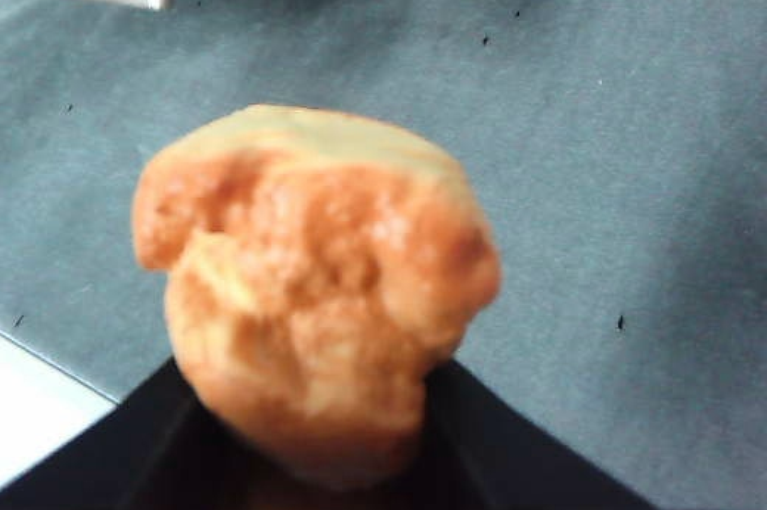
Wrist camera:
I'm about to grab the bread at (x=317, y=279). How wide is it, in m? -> Just about 0.045m.
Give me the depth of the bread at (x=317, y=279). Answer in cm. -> It's roughly 7.8cm from the lens.
